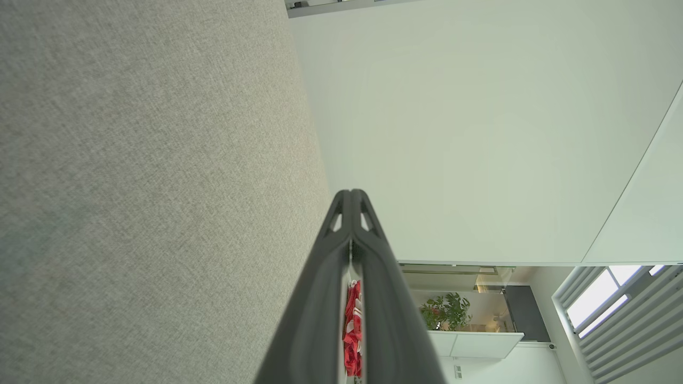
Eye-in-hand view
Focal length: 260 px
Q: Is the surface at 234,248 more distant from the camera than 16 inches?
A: No.
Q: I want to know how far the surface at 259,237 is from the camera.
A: 8.3 inches from the camera.
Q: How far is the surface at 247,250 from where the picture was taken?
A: It's roughly 7.7 inches from the lens.
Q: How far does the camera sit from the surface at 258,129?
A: About 8.4 inches.
